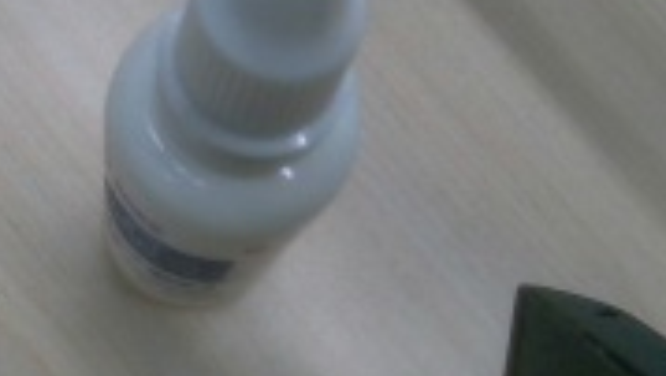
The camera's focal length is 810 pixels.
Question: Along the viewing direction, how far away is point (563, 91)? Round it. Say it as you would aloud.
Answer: Seventeen centimetres.

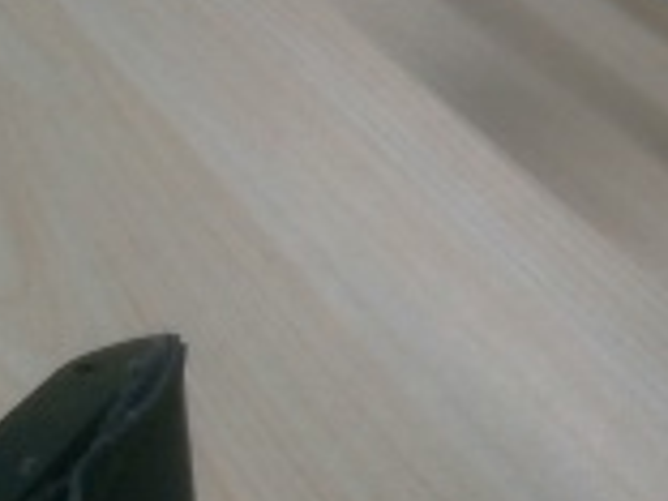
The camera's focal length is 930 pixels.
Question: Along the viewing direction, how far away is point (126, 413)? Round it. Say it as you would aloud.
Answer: Eight centimetres.

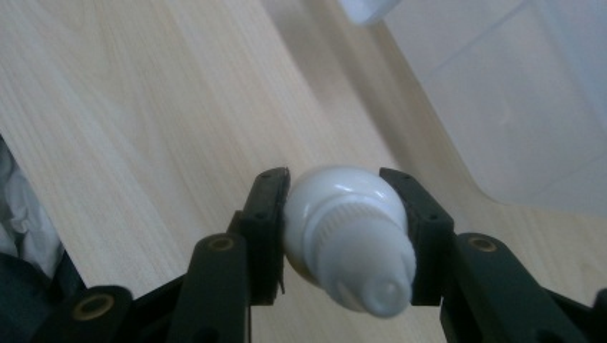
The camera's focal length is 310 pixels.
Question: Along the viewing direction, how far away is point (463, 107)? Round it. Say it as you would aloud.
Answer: Sixteen centimetres.

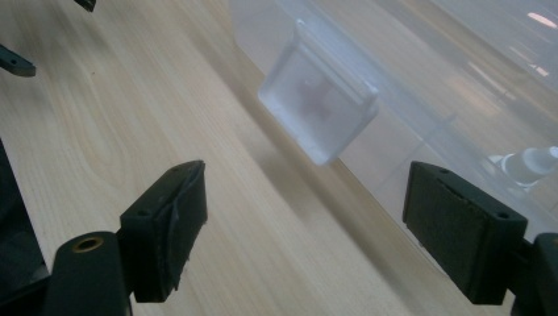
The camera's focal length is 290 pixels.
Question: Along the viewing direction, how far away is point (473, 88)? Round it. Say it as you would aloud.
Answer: Twenty-seven centimetres.

